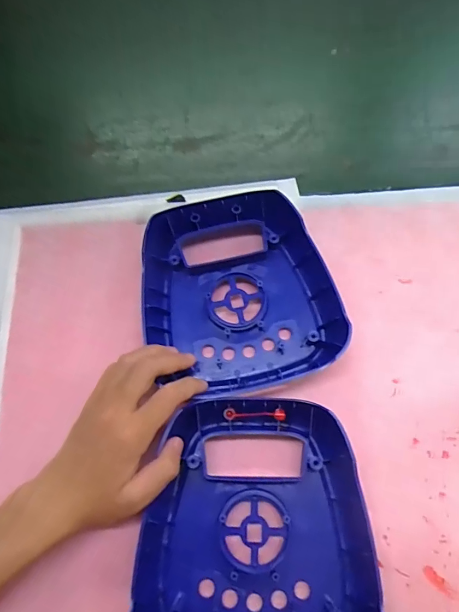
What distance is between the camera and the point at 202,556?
1.023ft

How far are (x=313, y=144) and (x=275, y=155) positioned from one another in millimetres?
46

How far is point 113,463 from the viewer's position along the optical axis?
0.909 feet

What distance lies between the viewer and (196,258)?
0.380m

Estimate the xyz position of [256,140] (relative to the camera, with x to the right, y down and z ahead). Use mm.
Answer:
(31, -190, 468)

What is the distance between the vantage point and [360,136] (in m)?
0.470

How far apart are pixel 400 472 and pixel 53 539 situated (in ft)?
0.876

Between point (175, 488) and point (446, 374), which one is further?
point (446, 374)

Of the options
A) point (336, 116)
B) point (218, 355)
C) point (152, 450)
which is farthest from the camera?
point (336, 116)

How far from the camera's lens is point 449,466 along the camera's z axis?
33.4 cm

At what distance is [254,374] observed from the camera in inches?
13.93

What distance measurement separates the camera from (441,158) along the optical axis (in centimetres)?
46.1

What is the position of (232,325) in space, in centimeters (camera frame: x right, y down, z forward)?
(0.3, 1.7, 36.6)

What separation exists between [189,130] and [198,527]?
412 mm

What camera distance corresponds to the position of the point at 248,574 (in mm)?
300

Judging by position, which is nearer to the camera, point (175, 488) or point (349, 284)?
point (175, 488)

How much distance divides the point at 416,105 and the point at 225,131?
0.746 feet

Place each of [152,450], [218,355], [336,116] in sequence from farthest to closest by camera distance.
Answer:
[336,116], [218,355], [152,450]

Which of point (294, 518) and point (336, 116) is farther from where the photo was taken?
point (336, 116)

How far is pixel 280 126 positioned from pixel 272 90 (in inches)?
2.21

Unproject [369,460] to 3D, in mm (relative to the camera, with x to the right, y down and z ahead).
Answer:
(115, 128, 337)

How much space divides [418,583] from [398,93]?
50.2 cm

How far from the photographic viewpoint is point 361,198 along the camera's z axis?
1.400ft
